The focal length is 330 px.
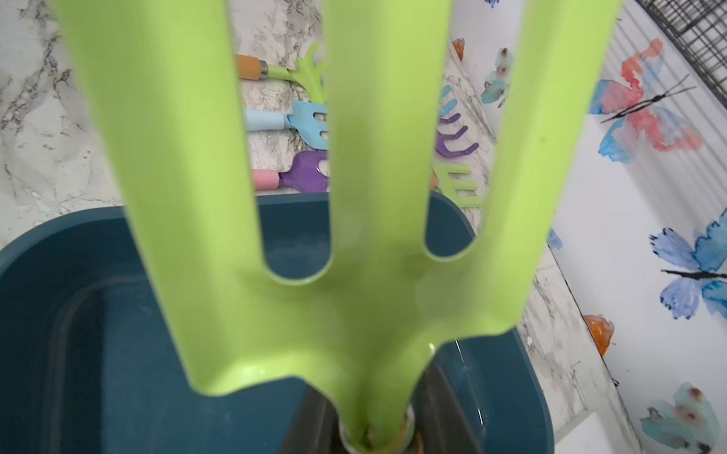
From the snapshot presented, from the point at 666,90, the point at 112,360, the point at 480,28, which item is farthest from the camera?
the point at 480,28

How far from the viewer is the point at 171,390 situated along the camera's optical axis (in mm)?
226

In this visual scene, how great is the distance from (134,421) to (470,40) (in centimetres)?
71.1

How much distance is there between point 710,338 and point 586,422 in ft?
0.619

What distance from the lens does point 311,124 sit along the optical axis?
0.371 meters

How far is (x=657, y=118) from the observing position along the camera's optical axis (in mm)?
415

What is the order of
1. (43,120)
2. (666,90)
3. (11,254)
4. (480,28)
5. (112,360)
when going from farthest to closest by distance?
(480,28) > (666,90) > (43,120) > (112,360) > (11,254)

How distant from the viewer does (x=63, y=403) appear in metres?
0.197

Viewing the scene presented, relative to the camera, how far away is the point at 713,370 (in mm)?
403

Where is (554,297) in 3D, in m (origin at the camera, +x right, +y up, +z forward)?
(0.282, -0.096, 0.483)

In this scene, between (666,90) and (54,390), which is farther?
(666,90)

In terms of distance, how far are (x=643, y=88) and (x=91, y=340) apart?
2.093ft

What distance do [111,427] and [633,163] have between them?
24.15 inches

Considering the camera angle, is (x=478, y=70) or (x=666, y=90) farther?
(x=478, y=70)

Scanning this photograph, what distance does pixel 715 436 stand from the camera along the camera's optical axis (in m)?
0.403

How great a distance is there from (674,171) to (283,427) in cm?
53.0

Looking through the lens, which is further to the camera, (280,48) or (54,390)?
(280,48)

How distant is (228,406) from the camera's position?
0.238 meters

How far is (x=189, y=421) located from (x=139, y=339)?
61mm

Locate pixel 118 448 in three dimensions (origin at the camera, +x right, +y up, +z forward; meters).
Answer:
(-0.145, -0.122, 0.204)

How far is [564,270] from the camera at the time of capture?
53.5 centimetres

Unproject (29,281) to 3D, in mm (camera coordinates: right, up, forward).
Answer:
(-177, -26, 177)

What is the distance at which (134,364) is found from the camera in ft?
0.726
